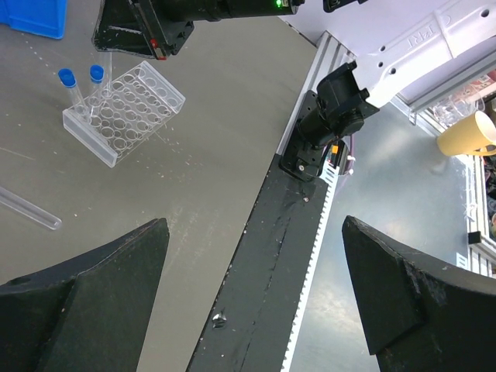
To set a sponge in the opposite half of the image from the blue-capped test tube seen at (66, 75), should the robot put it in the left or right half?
Right.
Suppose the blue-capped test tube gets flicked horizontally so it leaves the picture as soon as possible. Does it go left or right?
Left.
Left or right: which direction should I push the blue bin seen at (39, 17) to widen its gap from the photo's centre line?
Left.
